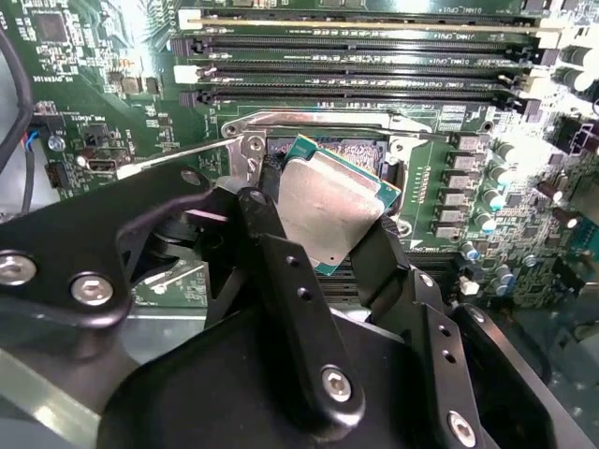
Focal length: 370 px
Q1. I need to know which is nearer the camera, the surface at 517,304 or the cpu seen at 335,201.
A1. The cpu seen at 335,201

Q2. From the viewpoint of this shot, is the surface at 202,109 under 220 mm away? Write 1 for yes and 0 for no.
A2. 1

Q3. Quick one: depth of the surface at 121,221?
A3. 81 mm

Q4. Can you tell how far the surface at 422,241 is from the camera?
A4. 217 mm

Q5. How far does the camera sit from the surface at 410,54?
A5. 162 mm

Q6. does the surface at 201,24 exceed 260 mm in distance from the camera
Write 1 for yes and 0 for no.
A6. 0

